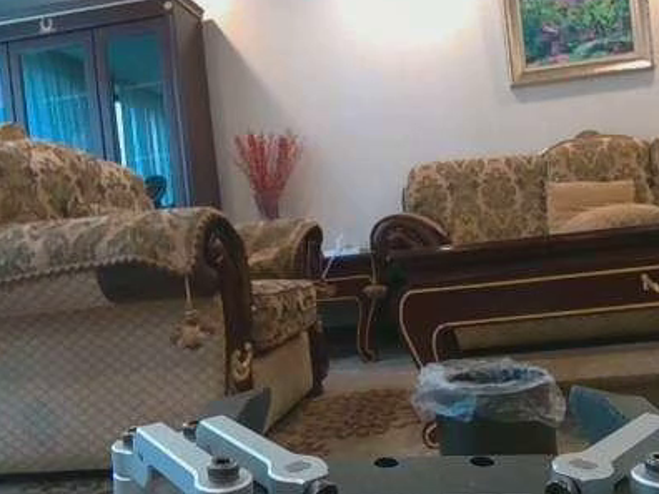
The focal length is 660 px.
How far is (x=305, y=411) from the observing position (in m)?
2.254

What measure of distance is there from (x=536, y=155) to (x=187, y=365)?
8.103ft

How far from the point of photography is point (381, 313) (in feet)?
10.271

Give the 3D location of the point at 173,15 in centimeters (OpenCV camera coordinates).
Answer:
(-84.8, -127.3, 370.1)

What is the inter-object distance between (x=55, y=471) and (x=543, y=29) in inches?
127.99

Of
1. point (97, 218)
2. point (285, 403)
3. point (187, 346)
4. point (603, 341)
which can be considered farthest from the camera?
point (603, 341)

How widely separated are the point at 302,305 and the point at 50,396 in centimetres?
75.0

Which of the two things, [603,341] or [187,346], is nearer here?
[187,346]

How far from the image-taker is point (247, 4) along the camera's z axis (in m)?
4.043

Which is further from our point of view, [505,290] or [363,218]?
[363,218]

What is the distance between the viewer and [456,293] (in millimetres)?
1660

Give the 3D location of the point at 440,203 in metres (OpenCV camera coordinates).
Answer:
(0.597, -0.229, 3.473)

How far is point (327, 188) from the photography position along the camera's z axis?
154.33 inches

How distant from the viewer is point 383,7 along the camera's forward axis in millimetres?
3863

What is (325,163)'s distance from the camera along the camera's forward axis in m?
3.925

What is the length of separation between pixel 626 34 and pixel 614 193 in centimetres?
101.5

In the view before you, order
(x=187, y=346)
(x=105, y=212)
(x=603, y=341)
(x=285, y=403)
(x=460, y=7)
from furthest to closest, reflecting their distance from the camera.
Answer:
1. (x=460, y=7)
2. (x=603, y=341)
3. (x=105, y=212)
4. (x=285, y=403)
5. (x=187, y=346)

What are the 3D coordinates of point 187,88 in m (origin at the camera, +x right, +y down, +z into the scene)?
(-0.791, -0.888, 3.781)

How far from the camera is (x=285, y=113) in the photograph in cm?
398.3

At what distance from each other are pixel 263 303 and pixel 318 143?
2.224 metres

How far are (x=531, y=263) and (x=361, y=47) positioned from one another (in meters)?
2.602

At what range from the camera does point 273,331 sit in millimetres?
1879

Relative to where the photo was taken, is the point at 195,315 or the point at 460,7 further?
the point at 460,7
